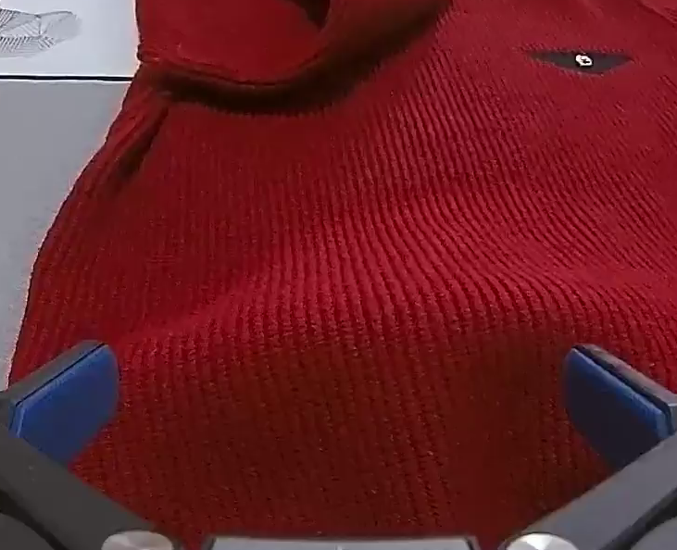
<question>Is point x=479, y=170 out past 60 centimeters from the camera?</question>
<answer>No</answer>
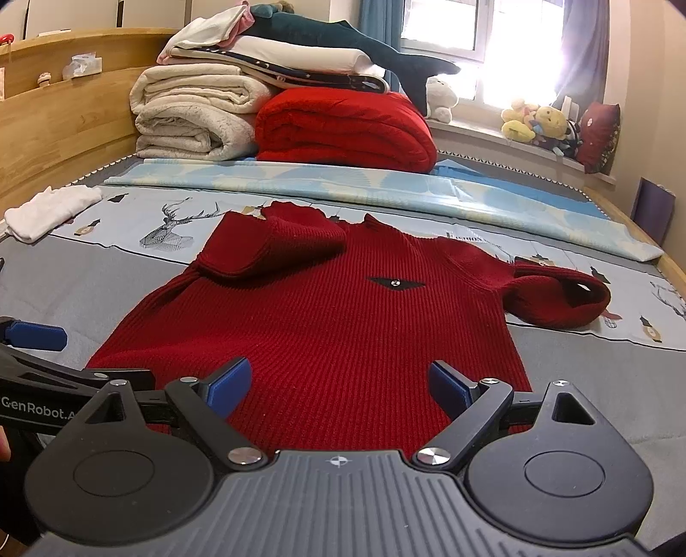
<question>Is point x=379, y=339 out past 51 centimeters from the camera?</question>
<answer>No</answer>
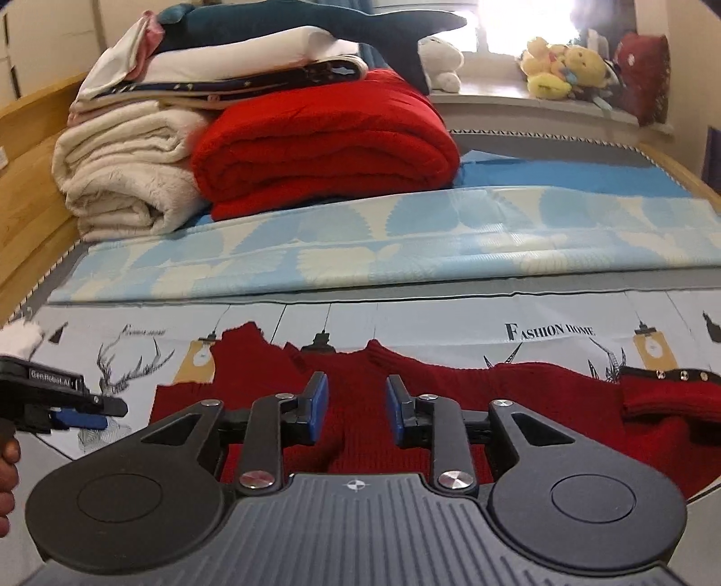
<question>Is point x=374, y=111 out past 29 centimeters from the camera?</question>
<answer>Yes</answer>
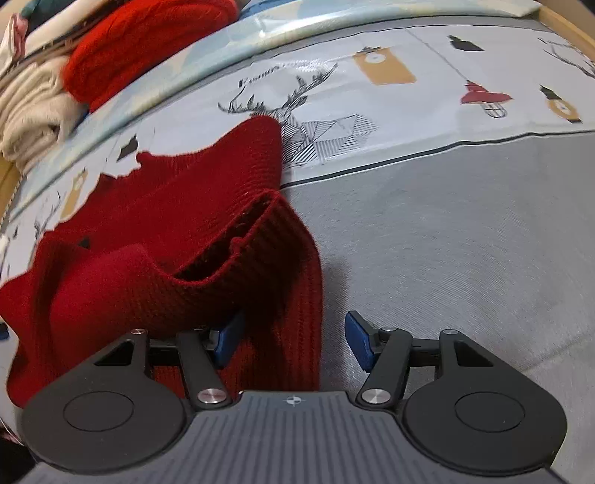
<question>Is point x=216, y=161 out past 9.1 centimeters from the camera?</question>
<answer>Yes</answer>
